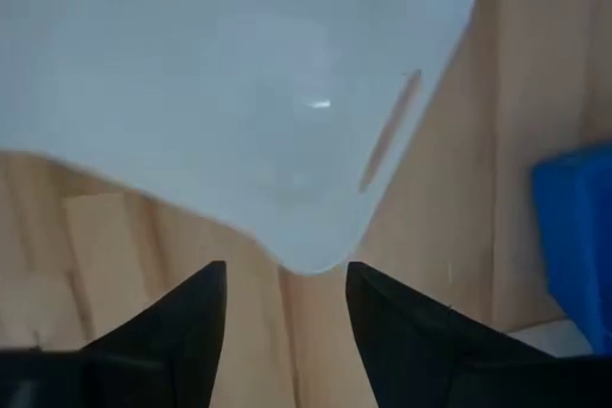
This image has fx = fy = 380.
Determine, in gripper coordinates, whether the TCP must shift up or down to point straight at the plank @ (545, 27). Up
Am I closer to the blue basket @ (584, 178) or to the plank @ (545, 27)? The blue basket
